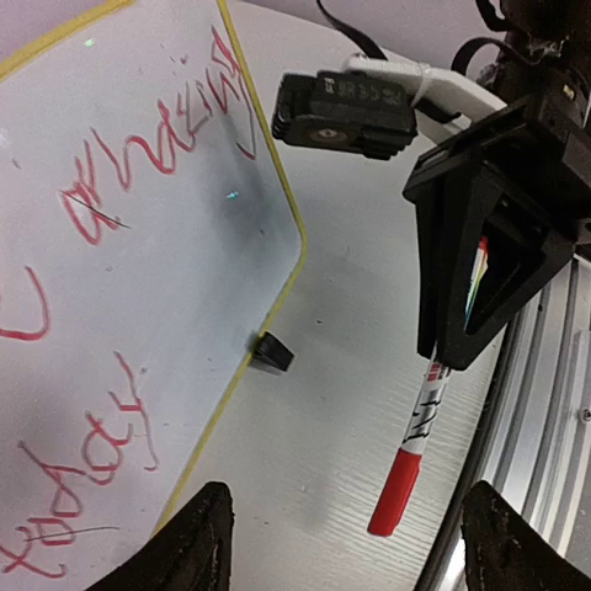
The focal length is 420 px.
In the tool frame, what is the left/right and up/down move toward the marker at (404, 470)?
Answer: Shift 0.8 in to the right and 2.0 in down.
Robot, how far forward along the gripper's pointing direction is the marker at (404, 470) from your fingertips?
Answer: About 2.0 in along the axis.
